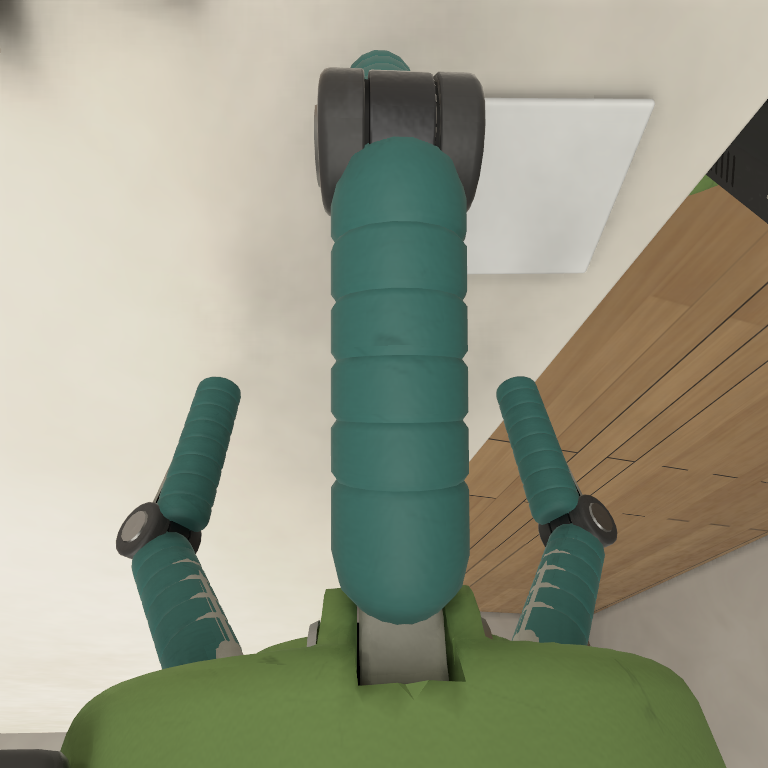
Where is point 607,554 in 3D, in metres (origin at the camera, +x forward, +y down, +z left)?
(2.402, 0.928, -1.216)

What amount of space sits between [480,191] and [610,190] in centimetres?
4.0

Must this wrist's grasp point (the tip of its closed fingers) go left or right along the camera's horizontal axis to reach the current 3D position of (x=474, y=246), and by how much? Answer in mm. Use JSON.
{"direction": "right", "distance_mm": 33}

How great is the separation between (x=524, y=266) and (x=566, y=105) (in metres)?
0.049

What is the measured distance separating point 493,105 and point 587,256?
62 mm

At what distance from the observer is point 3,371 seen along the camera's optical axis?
0.605 ft

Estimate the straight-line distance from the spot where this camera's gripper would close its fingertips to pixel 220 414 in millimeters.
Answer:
54

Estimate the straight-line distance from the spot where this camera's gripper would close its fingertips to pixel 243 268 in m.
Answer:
0.055

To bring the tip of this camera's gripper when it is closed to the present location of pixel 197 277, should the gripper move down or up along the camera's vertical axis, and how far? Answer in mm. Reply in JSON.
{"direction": "up", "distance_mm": 19}

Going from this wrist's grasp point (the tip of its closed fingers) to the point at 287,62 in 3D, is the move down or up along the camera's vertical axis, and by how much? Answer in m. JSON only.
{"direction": "up", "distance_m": 0.061}

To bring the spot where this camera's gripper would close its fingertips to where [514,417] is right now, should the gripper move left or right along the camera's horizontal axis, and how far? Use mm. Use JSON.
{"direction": "right", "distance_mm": 45}

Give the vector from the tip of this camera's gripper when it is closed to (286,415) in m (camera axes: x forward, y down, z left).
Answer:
(0.084, 0.034, 0.044)

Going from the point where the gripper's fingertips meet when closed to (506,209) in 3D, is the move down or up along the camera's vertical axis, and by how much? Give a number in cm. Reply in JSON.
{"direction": "up", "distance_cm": 3.6}

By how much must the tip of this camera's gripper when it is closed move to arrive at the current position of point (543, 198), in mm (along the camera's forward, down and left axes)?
(6, -38, -52)

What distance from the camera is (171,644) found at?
3.35 inches

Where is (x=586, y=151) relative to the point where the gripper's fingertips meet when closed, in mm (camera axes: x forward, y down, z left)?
(-4, -48, -61)

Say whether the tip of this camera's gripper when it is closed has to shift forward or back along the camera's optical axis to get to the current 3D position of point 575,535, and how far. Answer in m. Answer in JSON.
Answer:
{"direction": "back", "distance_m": 0.017}

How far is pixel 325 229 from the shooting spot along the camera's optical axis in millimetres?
143

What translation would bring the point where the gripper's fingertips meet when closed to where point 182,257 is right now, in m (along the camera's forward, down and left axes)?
(0.019, -0.024, 0.065)

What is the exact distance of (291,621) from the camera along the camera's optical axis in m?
0.477
